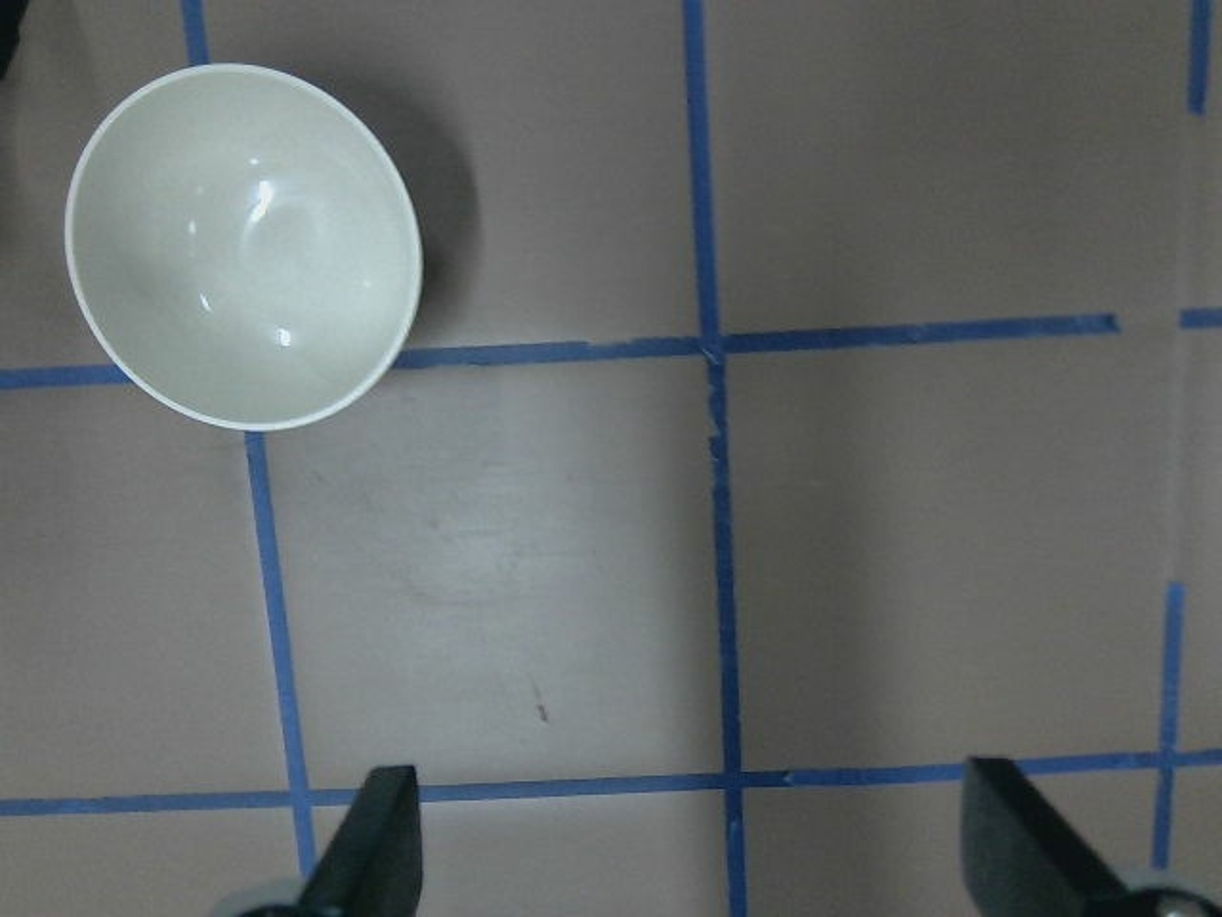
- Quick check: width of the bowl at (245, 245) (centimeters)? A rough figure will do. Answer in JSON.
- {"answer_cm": 15}
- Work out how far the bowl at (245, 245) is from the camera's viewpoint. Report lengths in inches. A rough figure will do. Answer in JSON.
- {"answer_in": 17}
